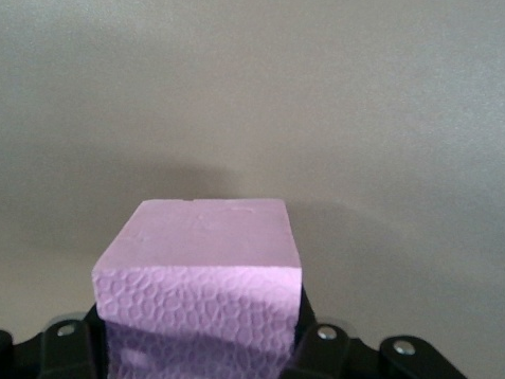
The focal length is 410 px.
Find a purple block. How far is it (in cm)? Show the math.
Location: (196, 281)
Edge pixels: (97, 300), (299, 298)
Span in pixels = √((299 - 97)² + (300 - 298)²) = 202 px
Physical span ≈ 5.8 cm
Distance from the camera = focal length · physical span / span in pixels = 410 · 5.8 / 202 = 11.8 cm
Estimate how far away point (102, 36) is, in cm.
22.2
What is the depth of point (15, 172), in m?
0.24
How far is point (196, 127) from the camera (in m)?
0.23
